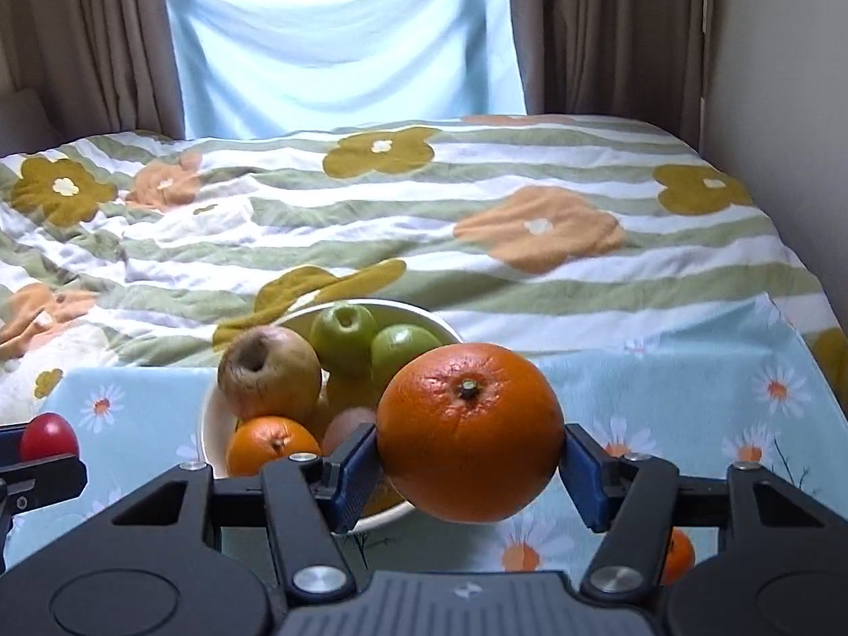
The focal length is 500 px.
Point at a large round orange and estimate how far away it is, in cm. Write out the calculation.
Position in the image: (468, 418)
Edges: (377, 433), (563, 433)
Apparent size = 563 - 377 = 186 px
Actual size ≈ 4.7 cm
Distance = focal length × actual size / apparent size = 500 × 4.7 / 186 = 12.6 cm
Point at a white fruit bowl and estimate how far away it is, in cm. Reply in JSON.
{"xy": [217, 421], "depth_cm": 31.5}
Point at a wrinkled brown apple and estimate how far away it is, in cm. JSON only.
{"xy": [270, 369], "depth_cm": 30.0}
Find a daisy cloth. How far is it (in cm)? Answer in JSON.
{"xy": [717, 390], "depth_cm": 34.7}
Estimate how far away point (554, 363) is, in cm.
38.4
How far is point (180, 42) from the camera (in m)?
1.267
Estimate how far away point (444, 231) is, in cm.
86.5
